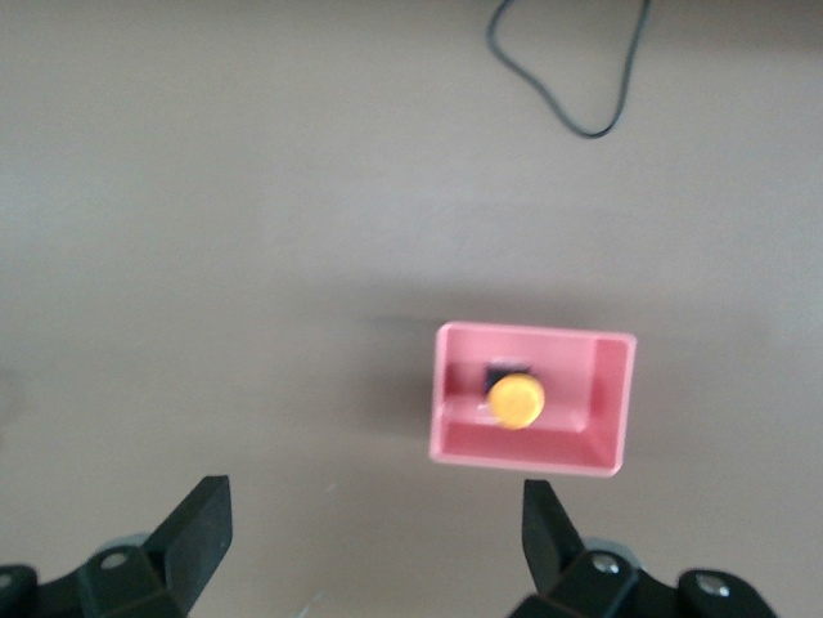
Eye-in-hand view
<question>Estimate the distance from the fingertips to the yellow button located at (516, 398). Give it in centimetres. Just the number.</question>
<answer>21.7</answer>
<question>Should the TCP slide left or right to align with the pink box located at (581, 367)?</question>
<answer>right</answer>
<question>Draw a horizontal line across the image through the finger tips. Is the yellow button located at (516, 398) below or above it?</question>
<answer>above</answer>
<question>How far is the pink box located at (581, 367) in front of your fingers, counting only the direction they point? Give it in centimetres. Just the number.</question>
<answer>27.5</answer>
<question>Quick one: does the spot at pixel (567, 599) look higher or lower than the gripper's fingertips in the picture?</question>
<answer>lower</answer>
